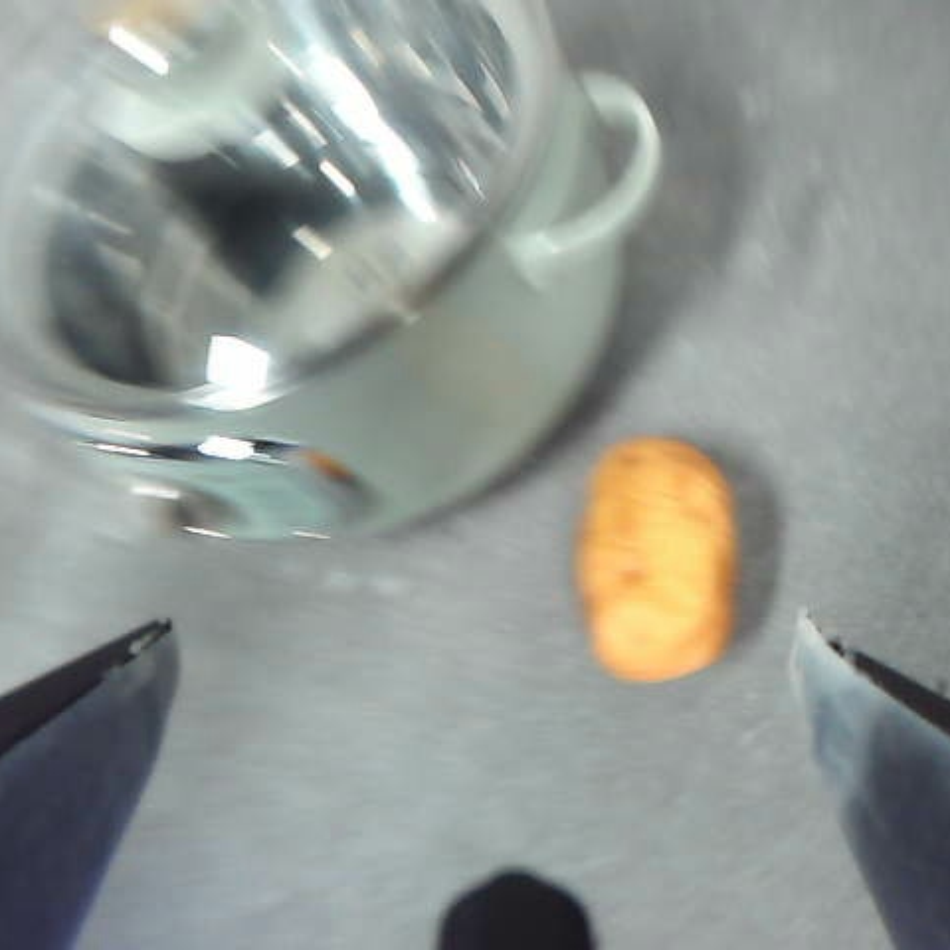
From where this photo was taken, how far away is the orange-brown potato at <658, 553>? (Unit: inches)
12.0 inches
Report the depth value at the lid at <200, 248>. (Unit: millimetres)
413 millimetres
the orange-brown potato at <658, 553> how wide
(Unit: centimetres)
5.5 centimetres
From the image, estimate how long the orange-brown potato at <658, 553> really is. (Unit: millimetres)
88 millimetres
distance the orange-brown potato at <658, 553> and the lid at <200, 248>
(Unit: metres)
0.257 metres
